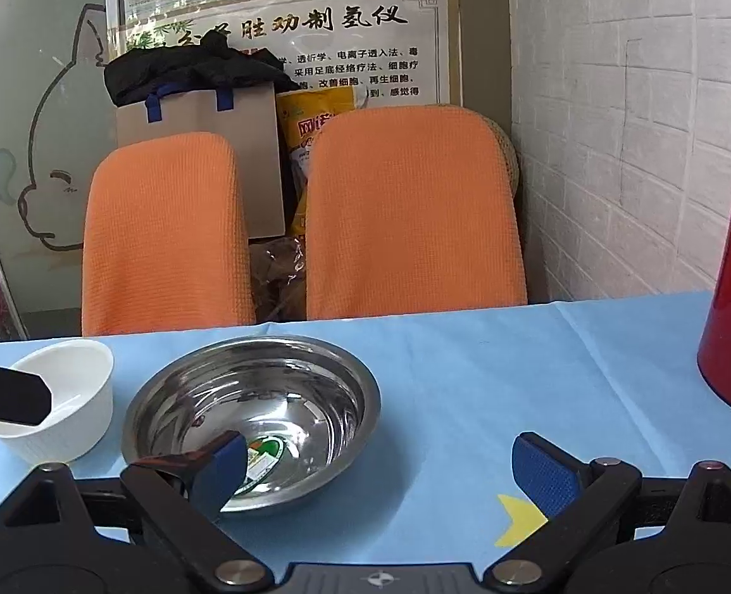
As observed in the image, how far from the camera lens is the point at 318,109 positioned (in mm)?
1132

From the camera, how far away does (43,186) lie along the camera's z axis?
129.6 centimetres

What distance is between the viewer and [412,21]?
1.08 m

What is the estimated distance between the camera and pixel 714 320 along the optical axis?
0.28m

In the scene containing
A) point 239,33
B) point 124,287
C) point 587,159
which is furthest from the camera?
point 239,33

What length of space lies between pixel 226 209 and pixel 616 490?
0.78 metres

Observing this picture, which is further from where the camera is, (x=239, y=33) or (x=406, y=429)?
(x=239, y=33)

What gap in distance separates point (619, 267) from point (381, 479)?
0.60 m

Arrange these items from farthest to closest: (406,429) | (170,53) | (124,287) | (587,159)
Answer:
(170,53)
(124,287)
(587,159)
(406,429)

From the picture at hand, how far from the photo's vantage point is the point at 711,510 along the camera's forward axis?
6.7 cm

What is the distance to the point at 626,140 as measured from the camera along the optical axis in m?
0.61

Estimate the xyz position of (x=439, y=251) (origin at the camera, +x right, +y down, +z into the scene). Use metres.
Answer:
(0.129, -0.081, 0.822)

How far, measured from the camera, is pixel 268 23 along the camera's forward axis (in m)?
1.09

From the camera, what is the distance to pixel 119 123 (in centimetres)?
102.2

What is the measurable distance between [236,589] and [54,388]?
35.3 centimetres

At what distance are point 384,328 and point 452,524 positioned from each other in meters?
0.20

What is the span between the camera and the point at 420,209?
81.4 cm

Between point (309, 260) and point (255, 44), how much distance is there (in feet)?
2.33

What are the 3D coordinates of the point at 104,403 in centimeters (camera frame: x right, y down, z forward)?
(-17.5, 6.9, 27.6)

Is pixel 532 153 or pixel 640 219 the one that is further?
pixel 532 153

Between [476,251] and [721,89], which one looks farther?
[476,251]

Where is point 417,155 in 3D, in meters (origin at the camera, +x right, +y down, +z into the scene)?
(0.090, -0.250, 0.808)

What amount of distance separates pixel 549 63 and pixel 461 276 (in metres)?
0.51
